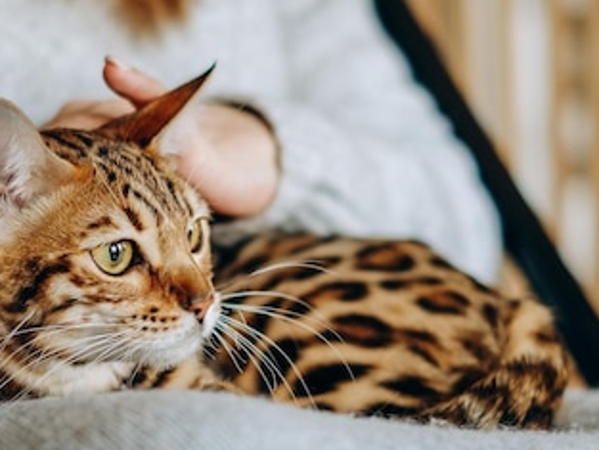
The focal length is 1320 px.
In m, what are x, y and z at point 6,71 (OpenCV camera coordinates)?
(-0.23, -0.12, 1.01)

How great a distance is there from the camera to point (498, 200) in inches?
48.0

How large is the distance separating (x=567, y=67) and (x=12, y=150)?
1.25m

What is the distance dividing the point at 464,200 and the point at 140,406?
627 mm

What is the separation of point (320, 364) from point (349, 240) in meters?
0.15

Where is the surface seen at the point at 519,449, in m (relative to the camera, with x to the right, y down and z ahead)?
(0.11, 0.11, 0.67)

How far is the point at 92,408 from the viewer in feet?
2.08

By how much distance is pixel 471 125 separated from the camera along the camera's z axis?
1257mm

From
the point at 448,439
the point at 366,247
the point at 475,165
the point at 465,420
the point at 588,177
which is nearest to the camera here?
the point at 448,439

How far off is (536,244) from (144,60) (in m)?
0.38

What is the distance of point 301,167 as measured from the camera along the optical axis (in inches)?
40.9

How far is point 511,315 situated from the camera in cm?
94

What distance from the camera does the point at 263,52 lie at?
3.84 feet

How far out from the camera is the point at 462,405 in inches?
31.7

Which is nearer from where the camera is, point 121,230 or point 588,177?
point 121,230

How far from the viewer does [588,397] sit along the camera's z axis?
943 mm

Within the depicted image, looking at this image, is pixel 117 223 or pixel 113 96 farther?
pixel 113 96

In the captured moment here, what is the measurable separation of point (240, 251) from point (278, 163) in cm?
8

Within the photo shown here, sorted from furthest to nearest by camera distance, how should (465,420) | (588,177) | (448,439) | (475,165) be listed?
(588,177), (475,165), (465,420), (448,439)

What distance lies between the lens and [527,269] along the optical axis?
3.86 feet

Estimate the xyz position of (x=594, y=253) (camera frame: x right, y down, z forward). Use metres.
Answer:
(0.45, 0.04, 2.03)

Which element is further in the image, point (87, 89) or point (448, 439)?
point (87, 89)

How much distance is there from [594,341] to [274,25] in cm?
40
